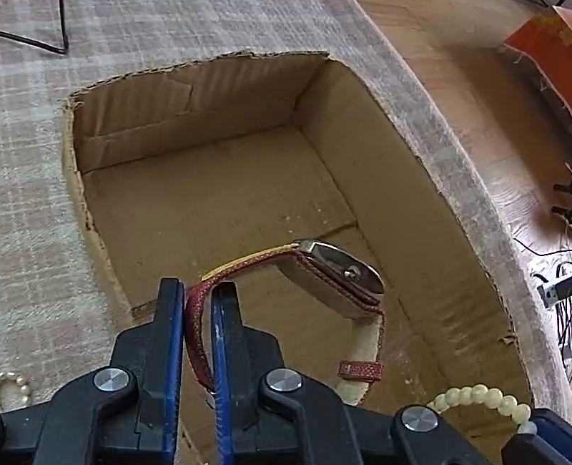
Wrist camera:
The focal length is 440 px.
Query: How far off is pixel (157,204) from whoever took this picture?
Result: About 22.5 centimetres
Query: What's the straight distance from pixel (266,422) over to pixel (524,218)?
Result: About 109.4 centimetres
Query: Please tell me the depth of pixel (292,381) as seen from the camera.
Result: About 8.2 centimetres
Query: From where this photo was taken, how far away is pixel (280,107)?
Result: About 27.1 centimetres
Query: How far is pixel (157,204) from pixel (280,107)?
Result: About 10.2 centimetres
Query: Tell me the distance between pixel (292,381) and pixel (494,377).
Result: About 20.1 centimetres
